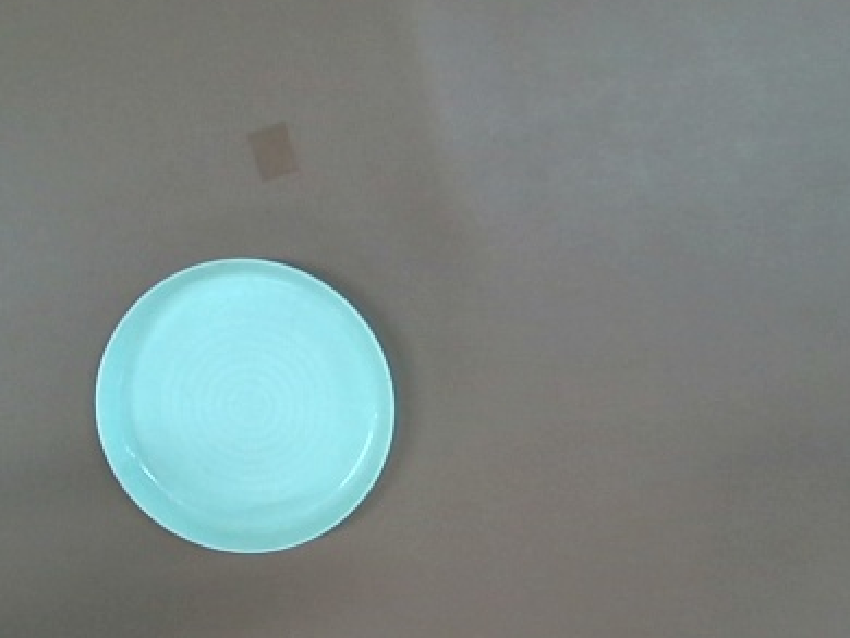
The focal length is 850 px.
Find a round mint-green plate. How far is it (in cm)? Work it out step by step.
Pixel: (245, 406)
Edge pixels: (138, 299), (352, 513)
Size in pixels = √((352 − 138)² + (513 − 299)²) = 303 px
Physical size ≈ 18.9 cm
Distance from the camera = focal length × physical size / size in pixels = 850 × 18.9 / 303 = 53.0 cm
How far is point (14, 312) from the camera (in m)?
0.523
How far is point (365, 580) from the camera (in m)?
0.560
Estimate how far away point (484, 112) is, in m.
0.505
